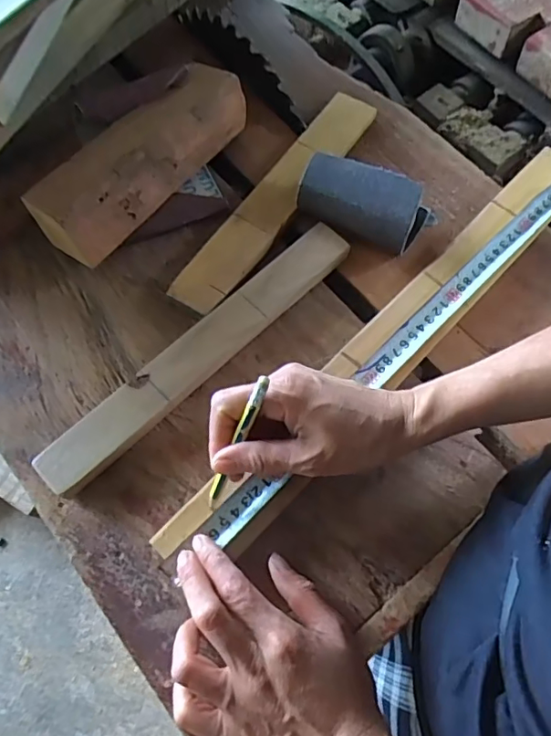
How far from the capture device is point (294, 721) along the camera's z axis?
1.005 ft

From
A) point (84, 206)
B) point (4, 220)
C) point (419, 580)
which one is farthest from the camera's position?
point (4, 220)

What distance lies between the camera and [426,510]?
38.7cm

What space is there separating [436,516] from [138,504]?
214 millimetres

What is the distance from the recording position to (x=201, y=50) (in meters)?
0.56

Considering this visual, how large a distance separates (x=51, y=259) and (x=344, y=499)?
0.31 meters

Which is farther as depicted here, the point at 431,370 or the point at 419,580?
the point at 431,370

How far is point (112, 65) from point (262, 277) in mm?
306

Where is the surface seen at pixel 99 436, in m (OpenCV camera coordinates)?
(-0.128, 0.049, 0.390)

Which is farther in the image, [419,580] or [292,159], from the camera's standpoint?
[292,159]

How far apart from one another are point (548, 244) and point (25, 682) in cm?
120.2

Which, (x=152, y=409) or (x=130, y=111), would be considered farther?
(x=130, y=111)

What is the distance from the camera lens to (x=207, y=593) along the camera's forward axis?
32.0 cm

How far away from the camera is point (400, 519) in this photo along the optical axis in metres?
0.39

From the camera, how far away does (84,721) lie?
1.04 m

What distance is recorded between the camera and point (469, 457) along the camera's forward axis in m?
0.40

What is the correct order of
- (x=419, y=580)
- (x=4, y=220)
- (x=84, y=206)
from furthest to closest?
(x=4, y=220) → (x=84, y=206) → (x=419, y=580)

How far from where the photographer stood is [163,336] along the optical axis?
1.425ft

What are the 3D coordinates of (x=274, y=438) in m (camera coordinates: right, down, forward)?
(-0.001, 0.045, 0.338)

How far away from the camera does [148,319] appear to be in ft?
1.44

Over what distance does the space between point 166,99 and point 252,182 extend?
0.10 metres

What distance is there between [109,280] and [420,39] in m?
0.52

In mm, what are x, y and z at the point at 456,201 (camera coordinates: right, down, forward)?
(164, -151, 487)
